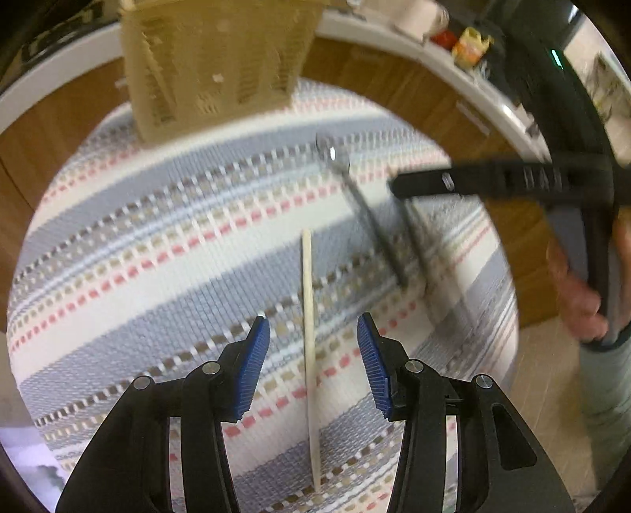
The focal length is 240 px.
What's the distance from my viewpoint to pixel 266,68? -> 0.183 meters
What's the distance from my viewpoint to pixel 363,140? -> 0.277 meters
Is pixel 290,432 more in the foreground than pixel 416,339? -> yep
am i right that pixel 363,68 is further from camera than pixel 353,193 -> yep
